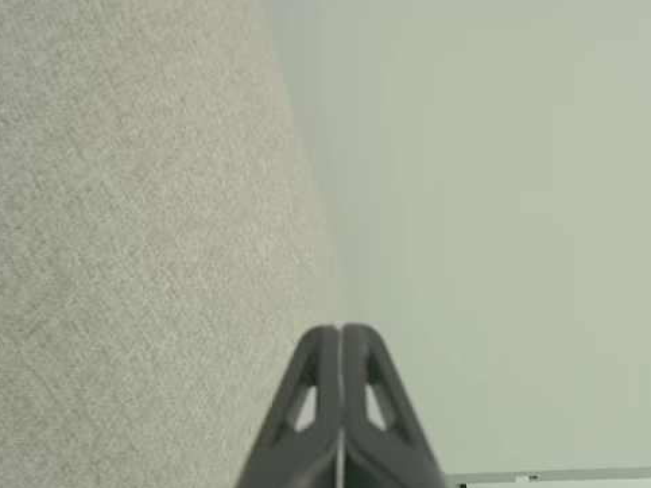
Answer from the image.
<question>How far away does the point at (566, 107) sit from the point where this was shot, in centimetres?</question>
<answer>About 67.0 cm.</answer>
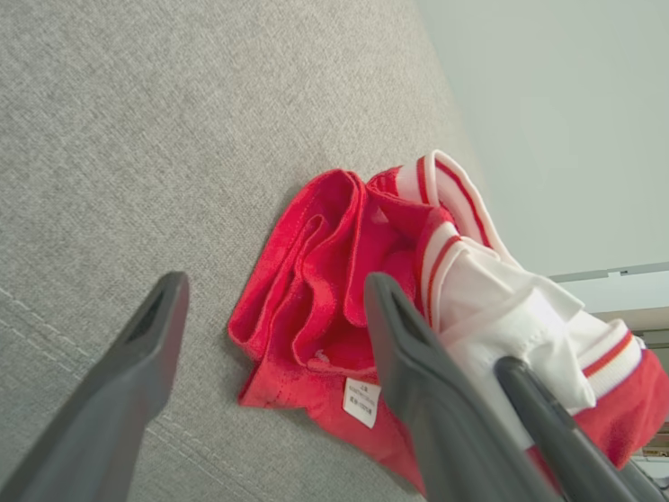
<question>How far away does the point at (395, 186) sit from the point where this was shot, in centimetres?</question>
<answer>About 19.6 cm.</answer>
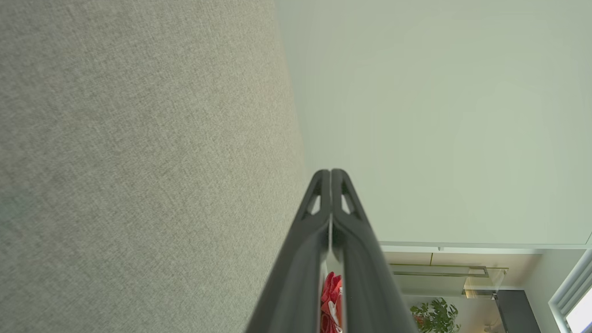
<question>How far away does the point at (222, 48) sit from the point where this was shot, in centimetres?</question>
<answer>About 21.4 cm.</answer>
